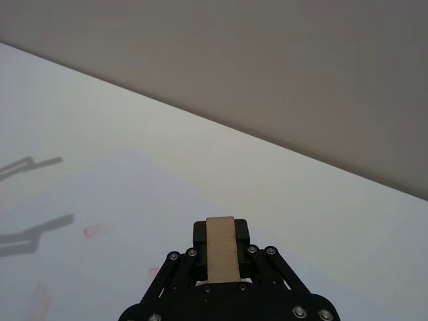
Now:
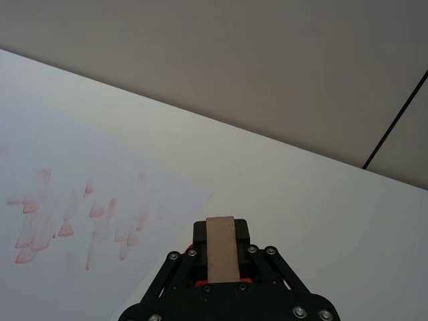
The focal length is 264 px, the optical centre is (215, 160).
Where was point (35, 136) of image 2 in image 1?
[136, 207]
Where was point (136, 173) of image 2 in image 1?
hidden
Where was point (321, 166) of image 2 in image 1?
out of view
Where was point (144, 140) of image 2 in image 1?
[272, 218]
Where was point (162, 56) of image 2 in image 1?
[288, 92]
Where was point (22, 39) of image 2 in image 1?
[117, 67]
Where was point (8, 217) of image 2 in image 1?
out of view
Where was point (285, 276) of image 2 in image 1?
on the gripper
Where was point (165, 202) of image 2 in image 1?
out of view
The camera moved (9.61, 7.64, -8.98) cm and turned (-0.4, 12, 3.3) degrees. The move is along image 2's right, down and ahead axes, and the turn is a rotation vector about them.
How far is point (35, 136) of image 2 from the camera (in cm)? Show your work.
Match in image 1: (136, 207)
Lens distortion: small
Without the rotation = (136, 207) rotated by (0.4, -12, -3.3) degrees = (74, 216)
Disparity in y = 216 - 136 = 80 px
Pixels from centre = 216 - 160 = 56 px
Depth = (focal length · move down - pixels from centre · move ahead) / disparity = (264 · 7.64 - 56 · (-8.98)) / 80 = (2016.96 - (-502.88)) / 80 = 2519.84 / 80 = 31.5 cm
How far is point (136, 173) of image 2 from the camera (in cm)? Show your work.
Match in image 1: hidden, so can't triangulate
Estimated depth ≈ 29.6 cm
